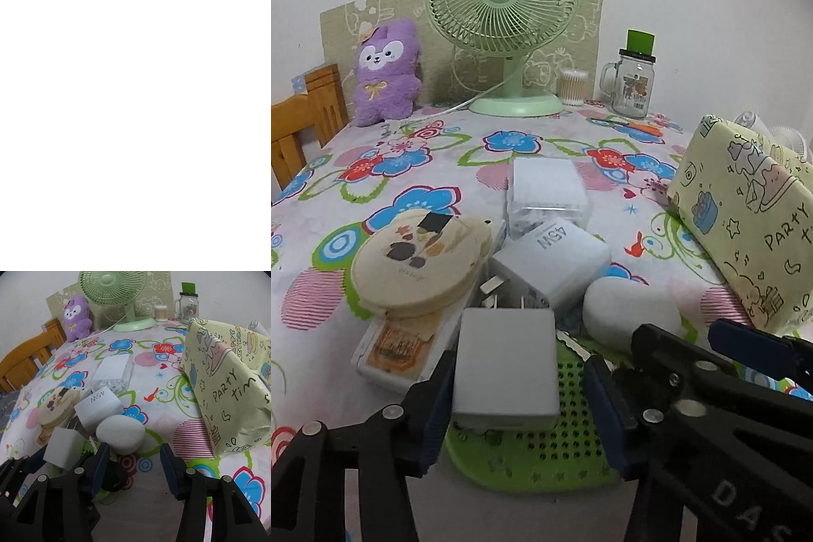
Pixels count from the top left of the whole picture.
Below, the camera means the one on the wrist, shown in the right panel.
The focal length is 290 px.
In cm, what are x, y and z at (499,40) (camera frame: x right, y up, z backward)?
(-5.2, 32.8, -30.4)

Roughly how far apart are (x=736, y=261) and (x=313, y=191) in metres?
0.416

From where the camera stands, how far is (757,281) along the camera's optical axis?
15.1 cm

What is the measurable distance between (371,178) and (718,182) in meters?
0.329

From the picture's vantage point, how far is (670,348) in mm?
95

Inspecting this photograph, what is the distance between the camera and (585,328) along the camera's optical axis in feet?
0.482

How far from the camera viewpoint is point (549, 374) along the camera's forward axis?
0.099 metres

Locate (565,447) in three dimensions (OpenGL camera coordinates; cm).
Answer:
(1.1, -7.4, -10.3)

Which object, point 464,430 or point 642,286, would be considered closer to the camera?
point 464,430

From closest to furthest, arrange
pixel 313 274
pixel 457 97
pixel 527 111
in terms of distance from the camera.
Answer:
pixel 313 274
pixel 527 111
pixel 457 97

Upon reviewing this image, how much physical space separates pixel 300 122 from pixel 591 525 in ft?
2.465

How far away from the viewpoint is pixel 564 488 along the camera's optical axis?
0.295 ft

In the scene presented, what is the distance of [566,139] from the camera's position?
13.78 inches

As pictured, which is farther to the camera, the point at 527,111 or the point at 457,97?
the point at 457,97

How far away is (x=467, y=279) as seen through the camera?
136 mm

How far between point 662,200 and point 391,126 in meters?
0.425

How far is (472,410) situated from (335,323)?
0.114 m

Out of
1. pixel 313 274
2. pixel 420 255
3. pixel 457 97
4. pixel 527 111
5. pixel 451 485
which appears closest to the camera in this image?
pixel 451 485

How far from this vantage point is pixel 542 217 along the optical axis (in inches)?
7.41

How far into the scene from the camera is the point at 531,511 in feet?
0.284

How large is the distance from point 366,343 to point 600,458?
11.7cm

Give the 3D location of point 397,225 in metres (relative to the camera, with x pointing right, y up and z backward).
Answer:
(-0.087, 0.028, -0.157)

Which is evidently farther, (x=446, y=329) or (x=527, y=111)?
(x=527, y=111)
